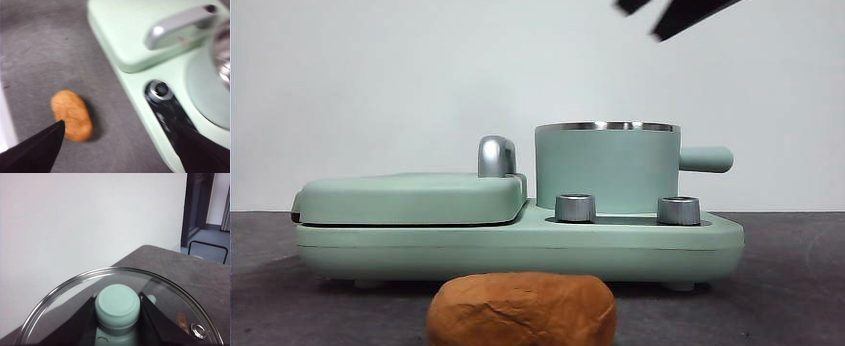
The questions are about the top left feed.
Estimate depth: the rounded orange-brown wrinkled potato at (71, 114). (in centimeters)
25.3 cm
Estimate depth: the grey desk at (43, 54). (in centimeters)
34.7 cm
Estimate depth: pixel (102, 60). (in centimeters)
35.2 cm
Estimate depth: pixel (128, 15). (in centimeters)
29.1 cm
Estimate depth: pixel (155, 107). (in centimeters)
26.2 cm
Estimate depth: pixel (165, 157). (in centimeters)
24.1 cm
